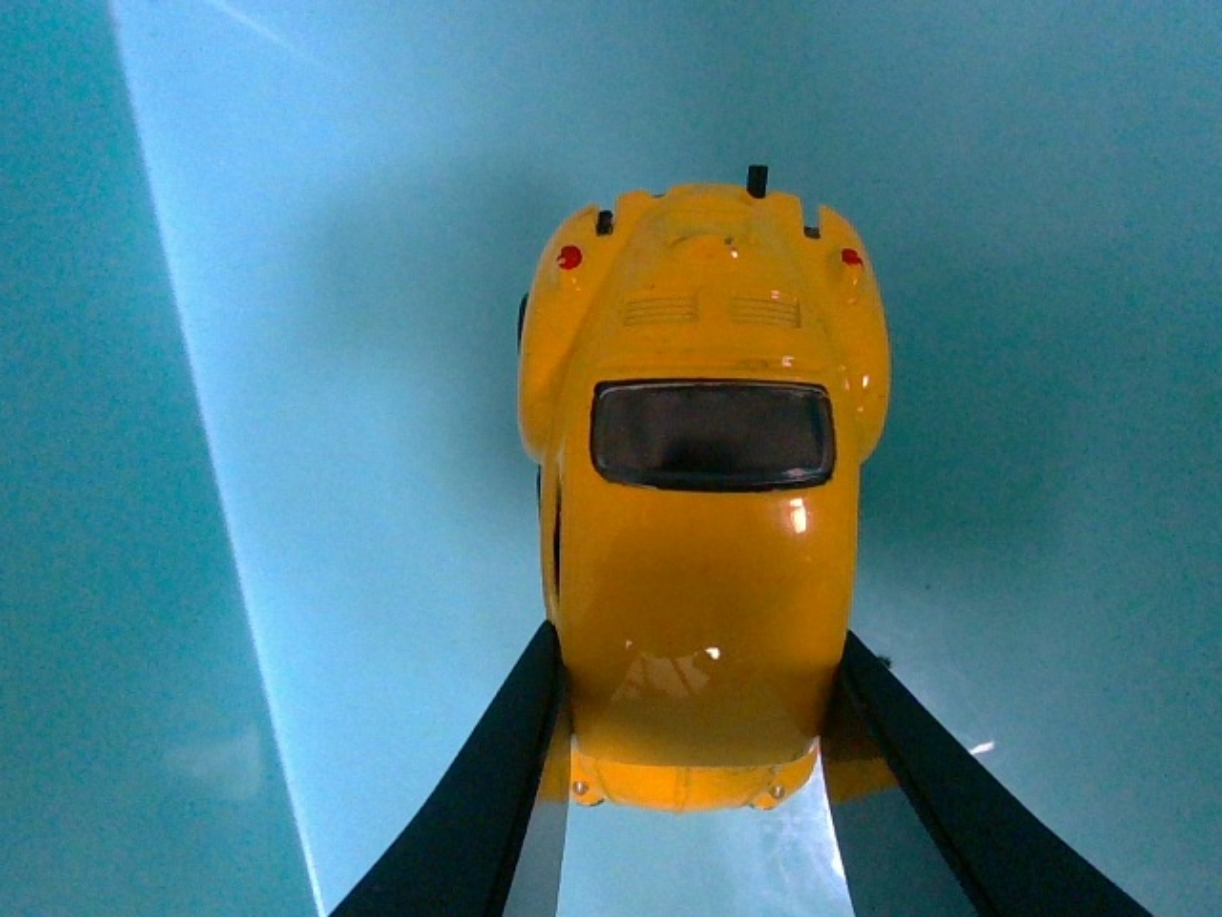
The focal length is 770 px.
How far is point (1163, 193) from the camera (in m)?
0.125
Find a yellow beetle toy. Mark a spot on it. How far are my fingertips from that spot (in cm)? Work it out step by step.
Where the fingertips would meet: pixel (677, 630), depth ≈ 10.2 cm
Yellow beetle toy: pixel (705, 480), depth ≈ 8.1 cm
Ahead = object depth − fingertip depth = 8.1 − 10.2 = -2.1 cm
Right of the fingertips ≈ 0.1 cm
Down from the fingertips ≈ -2.0 cm
Distance = √(ahead² + right² + down²) = √((-2.1)² + 0.1² + (-2.0)²) = 2.9 cm
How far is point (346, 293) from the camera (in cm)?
15.8
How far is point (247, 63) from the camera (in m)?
0.159
